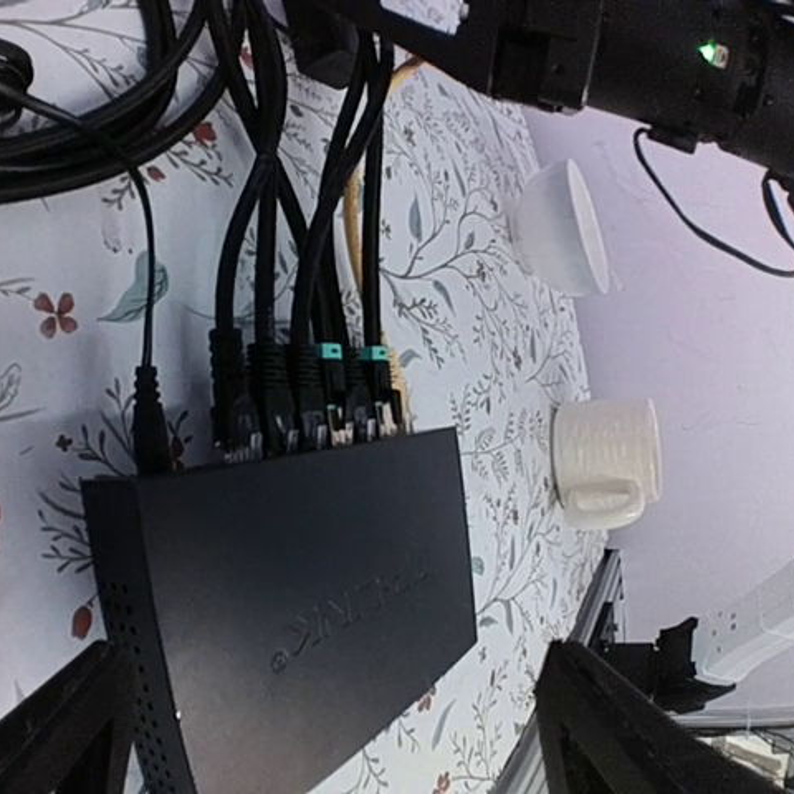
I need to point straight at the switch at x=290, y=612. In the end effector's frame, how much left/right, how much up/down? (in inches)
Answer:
0.5 in left, 1.1 in down
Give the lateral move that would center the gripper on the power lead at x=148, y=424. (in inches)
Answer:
1.8 in left
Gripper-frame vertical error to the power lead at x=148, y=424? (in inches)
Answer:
0.9 in up
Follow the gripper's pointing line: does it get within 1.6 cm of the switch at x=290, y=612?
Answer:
Nope
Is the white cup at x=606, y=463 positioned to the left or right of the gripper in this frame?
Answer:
Right
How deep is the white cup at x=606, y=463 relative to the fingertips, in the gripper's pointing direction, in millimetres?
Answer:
286 mm
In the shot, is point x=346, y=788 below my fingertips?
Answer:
Yep
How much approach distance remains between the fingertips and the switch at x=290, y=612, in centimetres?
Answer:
4.1 cm
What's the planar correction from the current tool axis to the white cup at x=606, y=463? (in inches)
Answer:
8.5 in right, 5.7 in down
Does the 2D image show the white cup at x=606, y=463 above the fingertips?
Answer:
Yep
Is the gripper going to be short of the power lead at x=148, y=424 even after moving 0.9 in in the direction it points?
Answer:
Yep
